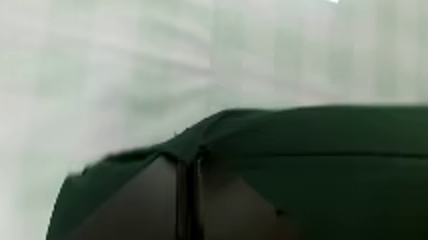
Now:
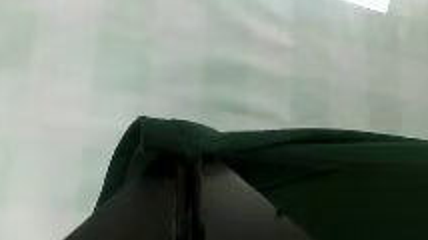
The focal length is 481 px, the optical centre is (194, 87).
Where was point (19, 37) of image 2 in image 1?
out of view
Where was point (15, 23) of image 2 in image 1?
out of view
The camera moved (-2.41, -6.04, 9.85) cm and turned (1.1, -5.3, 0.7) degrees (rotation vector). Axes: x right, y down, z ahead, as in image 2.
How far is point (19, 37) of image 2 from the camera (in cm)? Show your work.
In image 1: out of view, so can't triangulate
Depth by eye ≈ 29.9 cm
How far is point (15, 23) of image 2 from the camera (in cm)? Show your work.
In image 1: out of view, so can't triangulate
Depth by eye ≈ 30.0 cm
